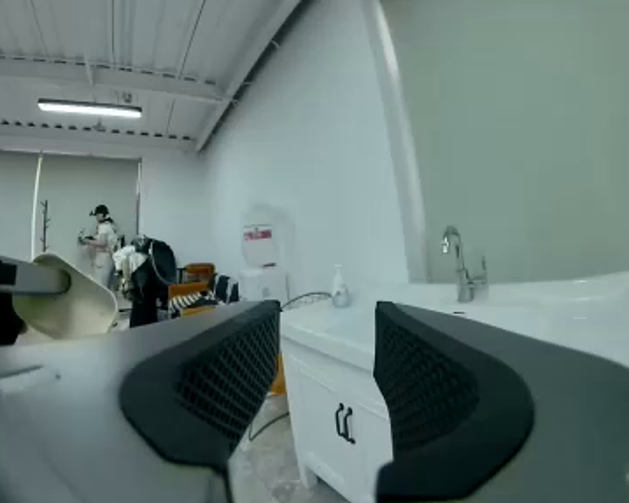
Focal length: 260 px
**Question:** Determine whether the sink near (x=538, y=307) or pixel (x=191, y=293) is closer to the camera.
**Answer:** The sink near (x=538, y=307) is in front.

